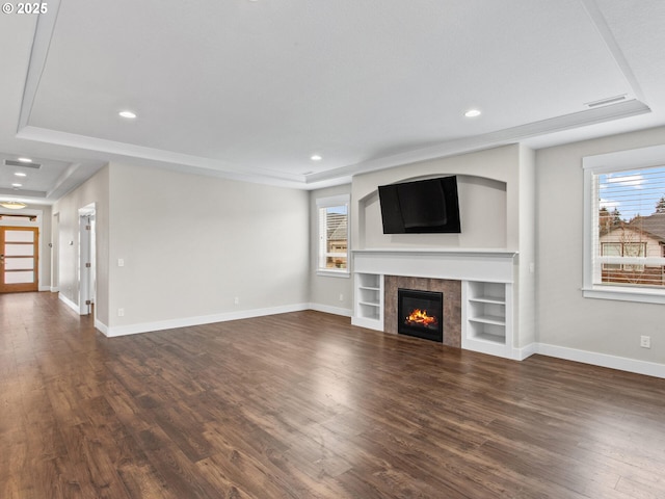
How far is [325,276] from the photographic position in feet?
25.5

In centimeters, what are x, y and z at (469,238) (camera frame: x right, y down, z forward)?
(189, -15, 508)

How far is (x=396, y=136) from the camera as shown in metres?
4.68

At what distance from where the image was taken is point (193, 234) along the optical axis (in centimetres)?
635

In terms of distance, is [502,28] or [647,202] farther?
[647,202]

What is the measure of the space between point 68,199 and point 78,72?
23.4 ft

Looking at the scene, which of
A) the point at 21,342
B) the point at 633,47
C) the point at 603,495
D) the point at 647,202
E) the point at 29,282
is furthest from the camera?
the point at 29,282

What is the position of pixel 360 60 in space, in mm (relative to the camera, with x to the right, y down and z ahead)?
(208, -1426, 2775)

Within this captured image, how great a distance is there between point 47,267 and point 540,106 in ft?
44.9

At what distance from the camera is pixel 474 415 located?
296 centimetres

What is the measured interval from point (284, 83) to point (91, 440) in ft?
10.2

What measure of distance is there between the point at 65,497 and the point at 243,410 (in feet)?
4.23

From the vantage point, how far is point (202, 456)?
7.77 ft

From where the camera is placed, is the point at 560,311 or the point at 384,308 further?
the point at 384,308

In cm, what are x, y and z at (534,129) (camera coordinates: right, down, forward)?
(228, -135, 414)

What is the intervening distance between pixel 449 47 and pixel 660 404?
3.46 m

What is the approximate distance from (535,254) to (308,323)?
3.76 metres

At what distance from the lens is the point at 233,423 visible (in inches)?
111

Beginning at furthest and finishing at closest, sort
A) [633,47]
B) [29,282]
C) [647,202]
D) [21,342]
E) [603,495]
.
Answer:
[29,282] → [21,342] → [647,202] → [633,47] → [603,495]

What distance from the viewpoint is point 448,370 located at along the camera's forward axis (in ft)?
13.3

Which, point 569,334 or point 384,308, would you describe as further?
point 384,308

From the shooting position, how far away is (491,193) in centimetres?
488

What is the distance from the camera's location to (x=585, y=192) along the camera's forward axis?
14.1 feet
